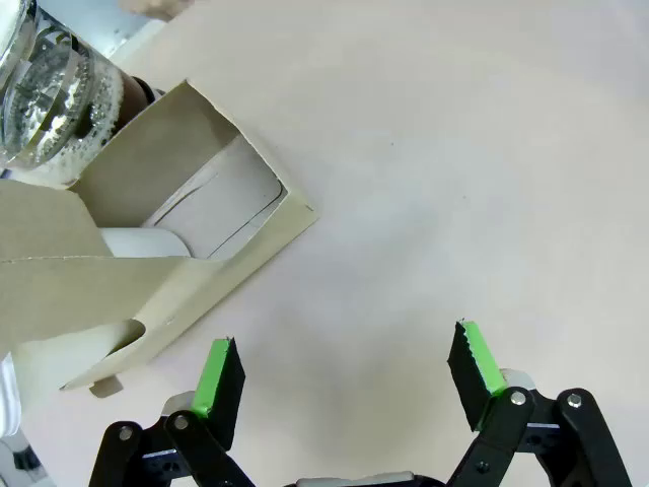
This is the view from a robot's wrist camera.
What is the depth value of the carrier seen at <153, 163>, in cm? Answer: I'd estimate 21 cm.
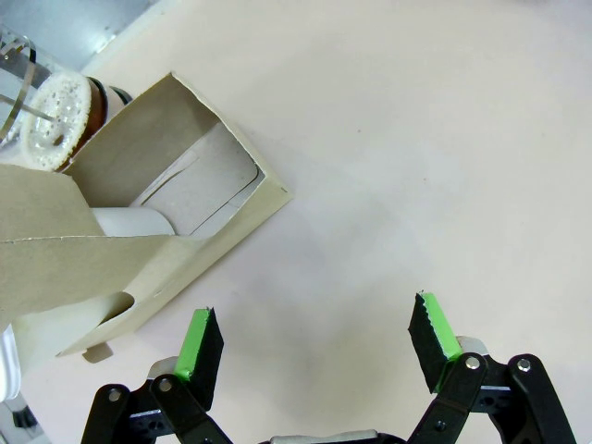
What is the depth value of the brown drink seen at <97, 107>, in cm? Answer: I'd estimate 18 cm.
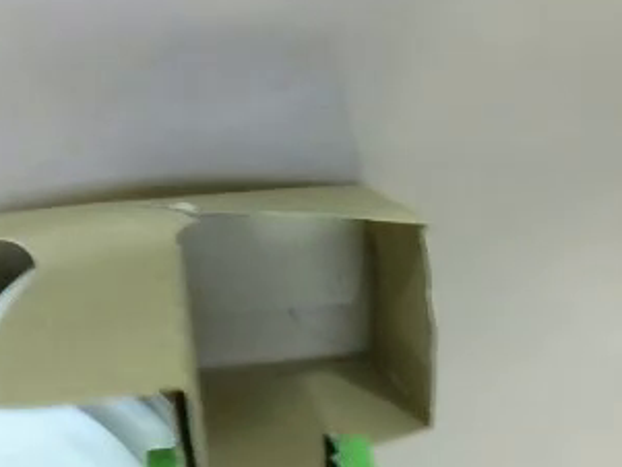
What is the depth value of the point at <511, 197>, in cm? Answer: I'd estimate 36 cm.
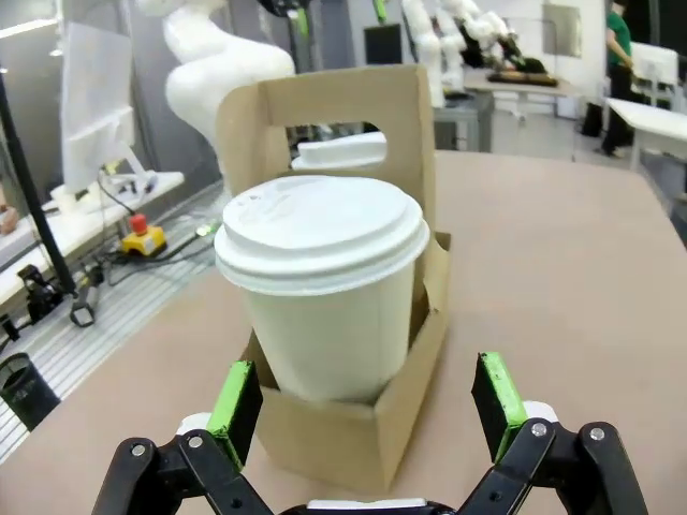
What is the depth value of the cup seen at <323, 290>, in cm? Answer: I'd estimate 13 cm.
